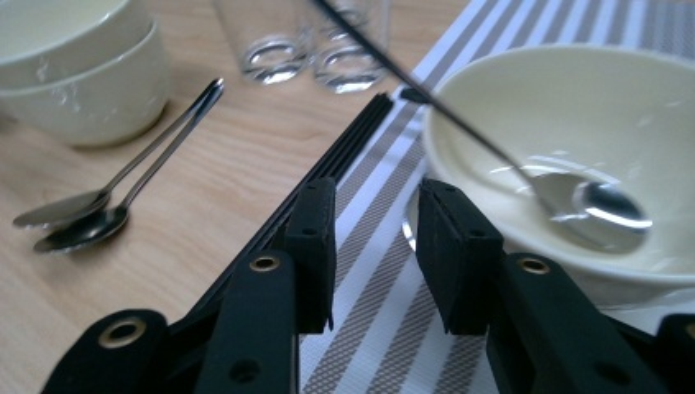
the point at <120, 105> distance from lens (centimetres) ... 24.4
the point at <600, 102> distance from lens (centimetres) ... 17.1
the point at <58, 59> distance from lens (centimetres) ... 20.3
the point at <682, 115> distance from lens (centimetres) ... 14.9
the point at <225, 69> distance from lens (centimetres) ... 33.5
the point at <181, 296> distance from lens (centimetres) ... 17.9
